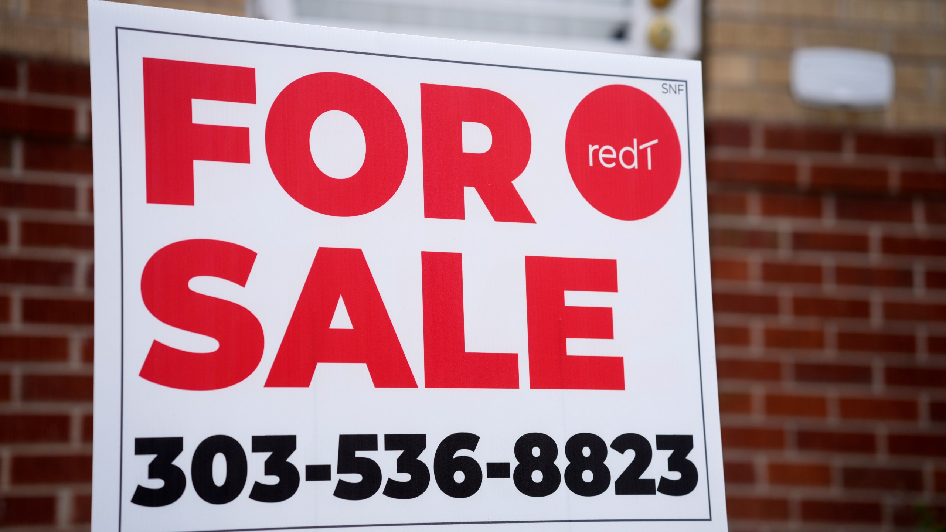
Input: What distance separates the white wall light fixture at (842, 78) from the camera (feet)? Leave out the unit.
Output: 8.6
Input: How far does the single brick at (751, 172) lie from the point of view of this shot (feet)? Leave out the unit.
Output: 8.6
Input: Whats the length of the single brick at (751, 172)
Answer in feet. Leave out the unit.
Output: 0.6
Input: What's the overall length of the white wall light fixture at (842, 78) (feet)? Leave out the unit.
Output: 0.7
